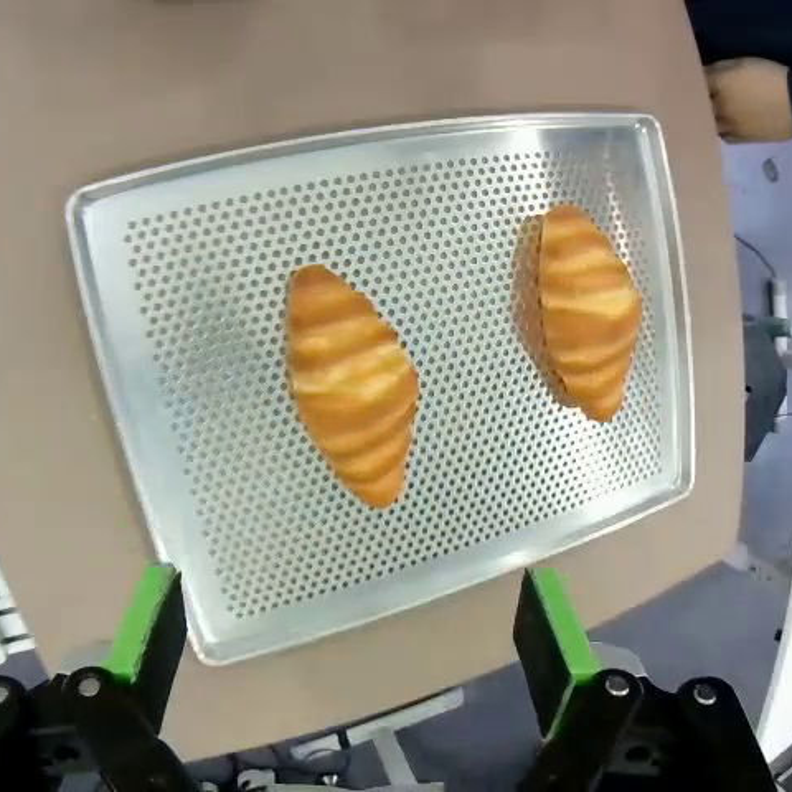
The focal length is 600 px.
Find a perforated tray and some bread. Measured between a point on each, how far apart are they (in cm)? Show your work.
Perforated tray: pixel (188, 248), depth: about 32.6 cm
Bread: pixel (353, 378), depth: about 31.6 cm
Gap in the image plane: about 12.1 cm
Depth gap = 32.6 - 31.6 = 1.0 cm
Straight-line distance = sqrt(gap in the image plane^2 + depth gap^2) = sqrt(12.1^2 + 1.0^2) = 12.1 cm
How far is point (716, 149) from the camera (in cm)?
39.9
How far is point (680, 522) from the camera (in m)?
0.462
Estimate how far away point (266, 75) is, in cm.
31.2
